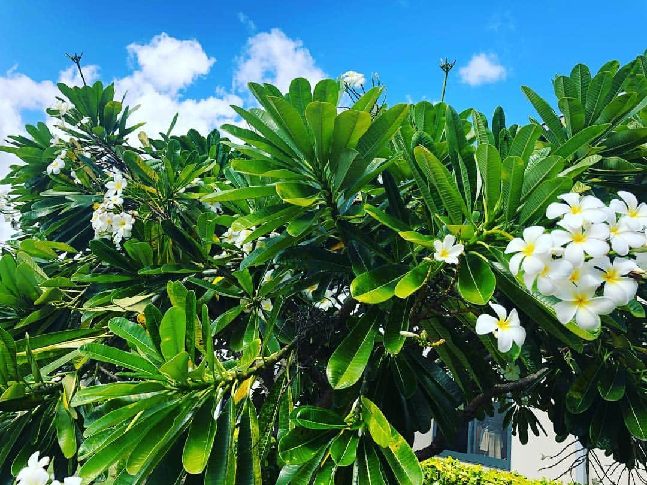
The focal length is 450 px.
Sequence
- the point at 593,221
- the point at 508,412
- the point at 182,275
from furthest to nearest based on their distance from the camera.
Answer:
the point at 508,412
the point at 182,275
the point at 593,221

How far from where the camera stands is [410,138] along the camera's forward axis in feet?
4.09

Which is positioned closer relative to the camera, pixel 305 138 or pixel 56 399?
pixel 305 138

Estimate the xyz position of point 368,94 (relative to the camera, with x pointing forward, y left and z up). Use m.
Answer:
(1.04, -0.10, 0.34)

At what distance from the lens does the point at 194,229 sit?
189 cm

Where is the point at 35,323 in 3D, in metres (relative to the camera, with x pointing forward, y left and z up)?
(1.76, 1.13, -0.32)

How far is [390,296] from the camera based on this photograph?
96cm

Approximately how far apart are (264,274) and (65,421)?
72 centimetres

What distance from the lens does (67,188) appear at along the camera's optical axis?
2371 mm

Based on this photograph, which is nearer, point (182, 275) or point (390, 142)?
point (390, 142)

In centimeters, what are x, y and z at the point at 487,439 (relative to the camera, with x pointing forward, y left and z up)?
(556, -202, -244)

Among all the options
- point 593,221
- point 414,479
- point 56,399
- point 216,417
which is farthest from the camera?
point 56,399

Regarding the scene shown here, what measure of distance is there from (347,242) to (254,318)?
39 cm

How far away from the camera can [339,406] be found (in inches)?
45.3

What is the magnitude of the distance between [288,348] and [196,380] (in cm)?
36

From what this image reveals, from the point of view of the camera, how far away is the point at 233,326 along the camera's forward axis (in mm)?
1794

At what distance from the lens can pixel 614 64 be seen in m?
1.39

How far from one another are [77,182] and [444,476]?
3474 mm

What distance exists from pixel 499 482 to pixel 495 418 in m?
1.99

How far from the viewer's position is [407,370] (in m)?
1.19

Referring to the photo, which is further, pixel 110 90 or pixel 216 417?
pixel 110 90

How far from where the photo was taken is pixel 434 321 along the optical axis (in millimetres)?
1279

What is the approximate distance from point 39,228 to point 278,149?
198cm
